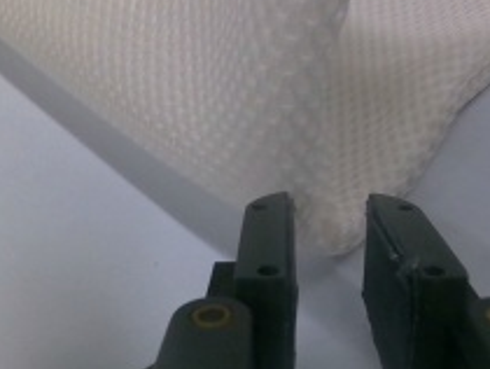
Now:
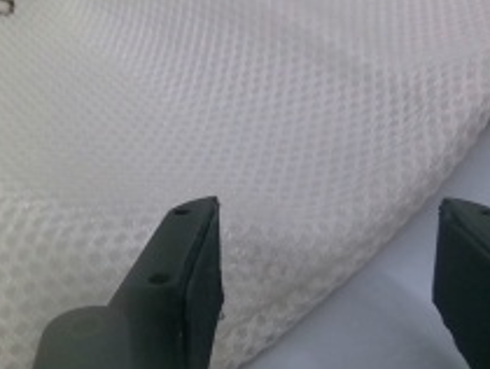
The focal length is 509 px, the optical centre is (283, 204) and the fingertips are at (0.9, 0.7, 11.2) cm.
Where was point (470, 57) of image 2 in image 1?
[434, 54]
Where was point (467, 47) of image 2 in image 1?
[432, 44]
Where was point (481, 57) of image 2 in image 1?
[446, 53]
